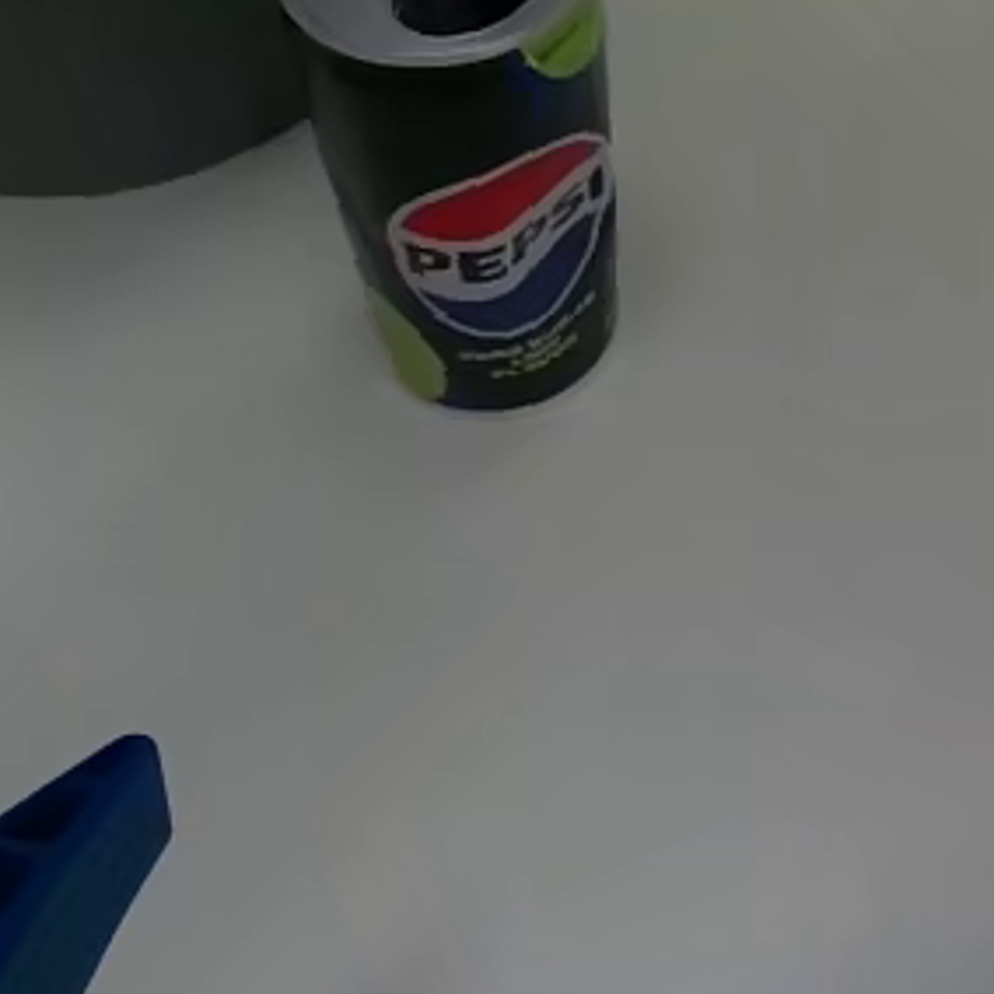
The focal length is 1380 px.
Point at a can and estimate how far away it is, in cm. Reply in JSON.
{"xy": [463, 131], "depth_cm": 21.9}
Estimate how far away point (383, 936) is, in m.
0.235
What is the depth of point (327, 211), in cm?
32.5
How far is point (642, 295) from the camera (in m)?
0.310
